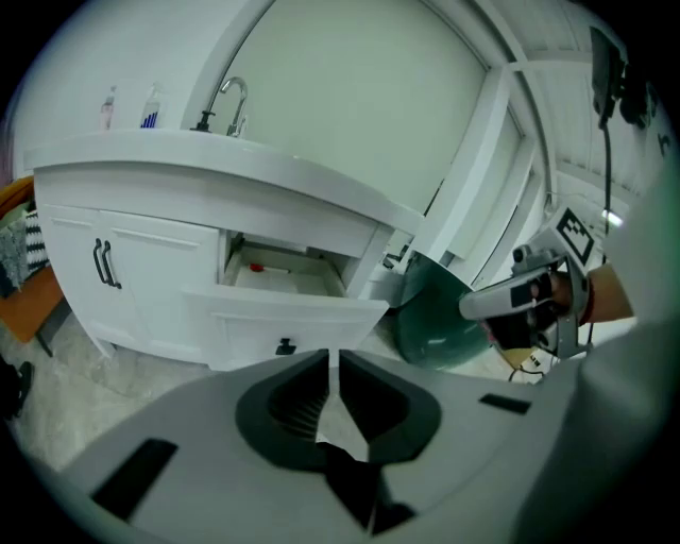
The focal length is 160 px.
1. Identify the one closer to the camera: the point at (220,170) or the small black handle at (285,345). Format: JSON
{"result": "point at (220,170)"}
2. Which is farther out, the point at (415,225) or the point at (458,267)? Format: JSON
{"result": "point at (458,267)"}
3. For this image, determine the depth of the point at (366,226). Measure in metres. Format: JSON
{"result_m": 0.305}
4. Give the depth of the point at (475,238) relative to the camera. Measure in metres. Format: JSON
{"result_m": 1.454}
